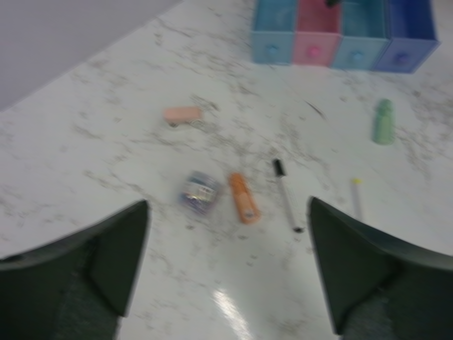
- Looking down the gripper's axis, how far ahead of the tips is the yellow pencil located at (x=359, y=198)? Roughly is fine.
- around 16 centimeters
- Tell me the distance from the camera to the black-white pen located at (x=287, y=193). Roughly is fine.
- around 44 centimeters
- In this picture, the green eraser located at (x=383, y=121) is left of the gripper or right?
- right
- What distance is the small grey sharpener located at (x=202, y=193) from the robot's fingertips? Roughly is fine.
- around 26 centimeters
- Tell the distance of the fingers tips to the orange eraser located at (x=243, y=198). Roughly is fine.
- around 29 centimeters
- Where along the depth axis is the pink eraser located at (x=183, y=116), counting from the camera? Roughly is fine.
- around 47 centimeters
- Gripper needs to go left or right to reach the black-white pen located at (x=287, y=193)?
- right
